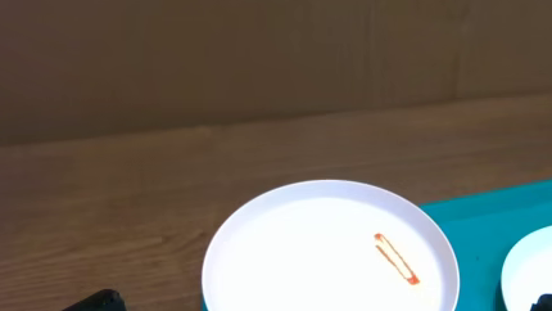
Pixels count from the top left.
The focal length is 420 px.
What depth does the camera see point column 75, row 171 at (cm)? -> 54.0 centimetres
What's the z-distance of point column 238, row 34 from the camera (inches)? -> 22.6 inches
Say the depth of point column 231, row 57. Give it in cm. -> 58.9 centimetres
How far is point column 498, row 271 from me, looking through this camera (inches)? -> 12.2 inches
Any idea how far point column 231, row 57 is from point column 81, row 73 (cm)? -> 20.0 centimetres
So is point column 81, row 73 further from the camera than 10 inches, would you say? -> yes
